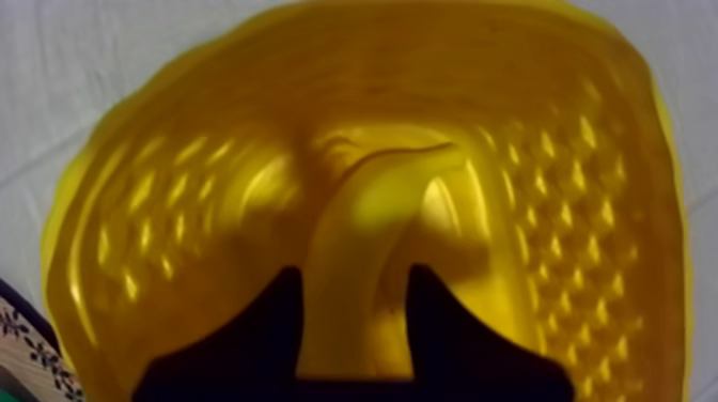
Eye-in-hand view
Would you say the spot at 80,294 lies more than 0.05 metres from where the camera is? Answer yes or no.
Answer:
Yes
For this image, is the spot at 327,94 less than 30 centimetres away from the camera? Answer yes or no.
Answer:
Yes
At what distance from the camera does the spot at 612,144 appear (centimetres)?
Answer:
That's 12.1 centimetres.
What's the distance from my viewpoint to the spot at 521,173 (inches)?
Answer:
The spot at 521,173 sits about 6.9 inches away.
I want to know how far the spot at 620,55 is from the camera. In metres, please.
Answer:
Close to 0.098 metres.
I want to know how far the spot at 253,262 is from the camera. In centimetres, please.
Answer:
Somewhere near 18.8 centimetres.
